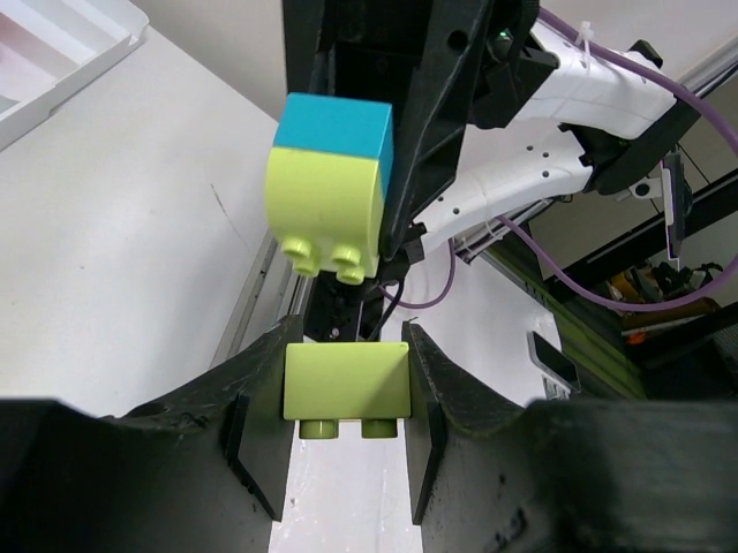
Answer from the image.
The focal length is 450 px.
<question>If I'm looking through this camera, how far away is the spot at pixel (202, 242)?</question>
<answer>0.490 meters from the camera.</answer>
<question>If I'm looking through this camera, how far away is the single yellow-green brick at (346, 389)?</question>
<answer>0.114 meters from the camera.</answer>
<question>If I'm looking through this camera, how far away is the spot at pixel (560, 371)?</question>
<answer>0.879 meters from the camera.</answer>
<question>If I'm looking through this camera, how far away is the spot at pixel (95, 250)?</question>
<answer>0.405 meters from the camera.</answer>
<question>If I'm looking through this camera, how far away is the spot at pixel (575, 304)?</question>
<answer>3.816 meters from the camera.</answer>
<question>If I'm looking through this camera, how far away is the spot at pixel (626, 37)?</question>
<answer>0.601 meters from the camera.</answer>
